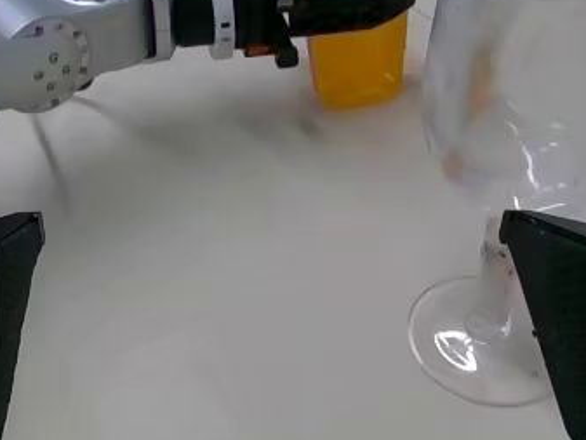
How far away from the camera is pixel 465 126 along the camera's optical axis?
0.705 feet

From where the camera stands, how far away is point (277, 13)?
14.91 inches

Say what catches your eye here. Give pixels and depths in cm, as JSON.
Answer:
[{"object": "juice", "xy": [360, 60], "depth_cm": 41.4}]

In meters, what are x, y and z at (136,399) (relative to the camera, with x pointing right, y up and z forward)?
(-0.069, -0.079, 0.301)

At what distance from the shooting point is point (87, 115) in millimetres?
453

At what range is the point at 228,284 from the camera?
0.345 meters

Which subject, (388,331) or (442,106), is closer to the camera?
(442,106)

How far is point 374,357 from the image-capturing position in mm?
311

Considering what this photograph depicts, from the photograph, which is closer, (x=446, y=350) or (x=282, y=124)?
(x=446, y=350)

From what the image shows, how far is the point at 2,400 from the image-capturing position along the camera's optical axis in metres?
0.083

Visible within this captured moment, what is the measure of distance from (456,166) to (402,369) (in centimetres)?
11.3

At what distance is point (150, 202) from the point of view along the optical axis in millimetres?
389

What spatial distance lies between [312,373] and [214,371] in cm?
4.3

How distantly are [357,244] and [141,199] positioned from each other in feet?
0.417

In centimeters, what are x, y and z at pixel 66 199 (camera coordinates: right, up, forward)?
(-13.5, 1.2, 39.5)

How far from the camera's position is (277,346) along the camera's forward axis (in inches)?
12.48

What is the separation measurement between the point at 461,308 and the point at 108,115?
0.856 ft

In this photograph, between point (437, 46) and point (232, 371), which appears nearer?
point (437, 46)
